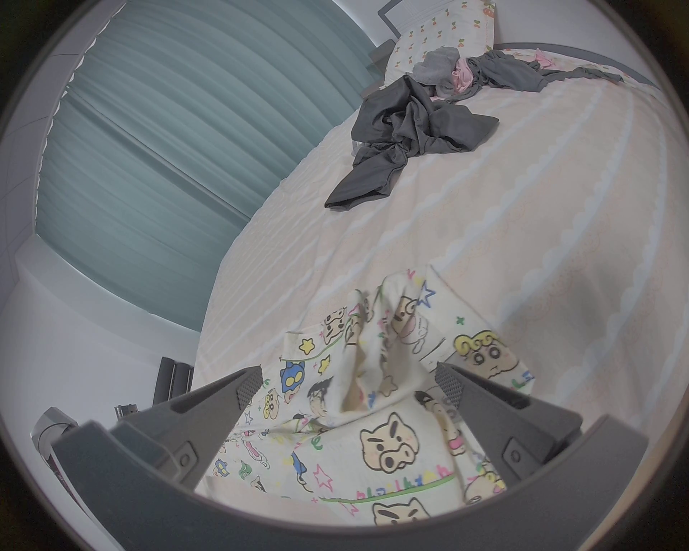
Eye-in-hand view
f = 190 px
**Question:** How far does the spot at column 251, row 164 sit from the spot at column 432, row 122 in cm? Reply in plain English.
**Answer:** Somewhere around 135.9 centimeters.

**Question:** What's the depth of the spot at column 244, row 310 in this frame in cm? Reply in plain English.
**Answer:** That's 47.6 centimeters.

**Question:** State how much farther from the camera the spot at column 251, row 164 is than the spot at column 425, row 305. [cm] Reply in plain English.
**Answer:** by 97.7 centimeters

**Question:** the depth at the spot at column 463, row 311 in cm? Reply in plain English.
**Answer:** It's about 14.2 centimeters away.

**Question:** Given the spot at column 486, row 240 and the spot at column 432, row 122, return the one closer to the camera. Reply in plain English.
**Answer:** The spot at column 486, row 240 is closer.

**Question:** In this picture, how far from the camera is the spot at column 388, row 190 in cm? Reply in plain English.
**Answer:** Maybe 27.9 centimeters.

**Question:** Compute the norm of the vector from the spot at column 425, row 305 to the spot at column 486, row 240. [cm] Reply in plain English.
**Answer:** About 8.8 centimeters, straight-line.

